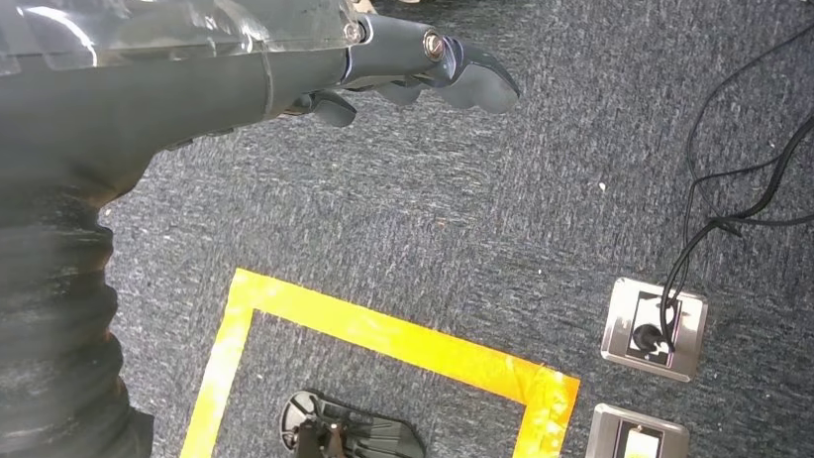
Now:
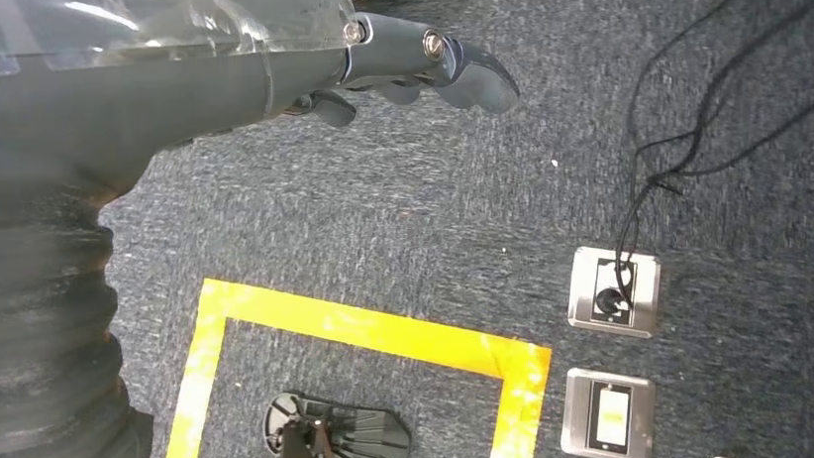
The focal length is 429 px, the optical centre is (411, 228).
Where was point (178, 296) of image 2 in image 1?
[210, 283]
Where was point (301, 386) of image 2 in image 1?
[320, 385]
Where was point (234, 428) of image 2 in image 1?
[252, 419]
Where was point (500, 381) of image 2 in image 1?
[522, 406]
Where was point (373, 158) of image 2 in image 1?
[413, 164]
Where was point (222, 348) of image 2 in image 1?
[247, 338]
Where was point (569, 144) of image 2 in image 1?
[620, 168]
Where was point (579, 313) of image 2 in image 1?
[614, 347]
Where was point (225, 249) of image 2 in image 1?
[259, 241]
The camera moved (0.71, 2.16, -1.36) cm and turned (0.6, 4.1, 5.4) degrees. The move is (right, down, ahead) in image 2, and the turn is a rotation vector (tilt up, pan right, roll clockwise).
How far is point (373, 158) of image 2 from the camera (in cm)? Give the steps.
Match in image 1: (413, 164)
Lens distortion: small
Without the rotation = (413, 164) rotated by (-0.6, -4.1, -5.4) degrees = (376, 170)
Shift in y = 170 − 158 = 12 px
Pixels from centre = 170 − 228 = -58 px
Depth = (focal length × move down − pixels from centre × move ahead) / shift = (429 × 2.16 − (-58) × (-1.36)) / 12 = (926.64 − 78.88) / 12 = 847.76 / 12 = 70.6 cm
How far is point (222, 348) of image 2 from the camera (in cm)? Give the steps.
Match in image 1: (247, 338)
Lens distortion: small
Without the rotation = (247, 338) rotated by (-0.6, -4.1, -5.4) degrees = (222, 363)
Shift in y = 363 − 348 = 15 px
Pixels from centre = 363 − 228 = 135 px
Depth = (focal length × move down − pixels from centre × move ahead) / shift = (429 × 2.16 − 135 × (-1.36)) / 15 = (926.64 − (-183.6)) / 15 = 1110.24 / 15 = 74.0 cm
